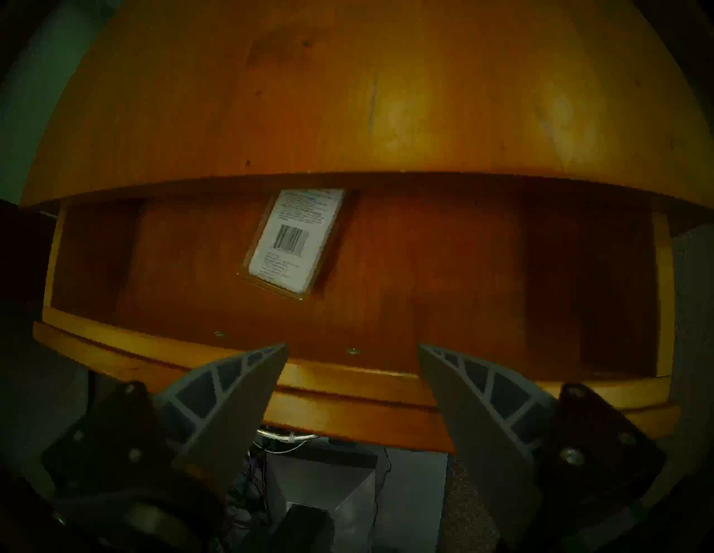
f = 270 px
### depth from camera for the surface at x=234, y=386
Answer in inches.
3.2 in.

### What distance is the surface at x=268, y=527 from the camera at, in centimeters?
52.7 cm.

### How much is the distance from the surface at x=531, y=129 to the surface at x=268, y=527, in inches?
32.4 in.

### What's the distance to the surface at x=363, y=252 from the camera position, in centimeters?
21.3 cm.

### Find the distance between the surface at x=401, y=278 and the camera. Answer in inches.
8.0 in.

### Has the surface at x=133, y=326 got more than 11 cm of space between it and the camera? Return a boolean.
True

